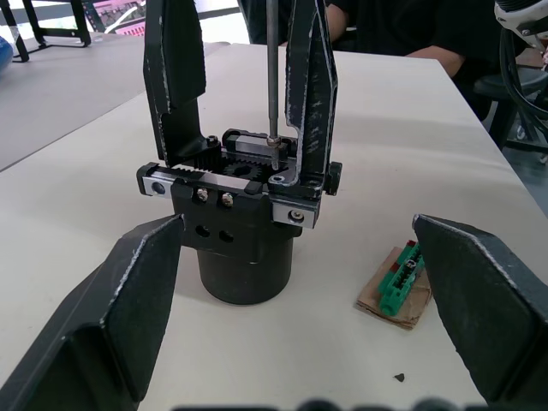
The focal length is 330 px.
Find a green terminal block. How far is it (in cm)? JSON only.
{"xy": [395, 287], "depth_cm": 15.3}
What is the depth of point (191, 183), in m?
0.127
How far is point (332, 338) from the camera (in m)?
0.148
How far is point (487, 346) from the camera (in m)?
0.067
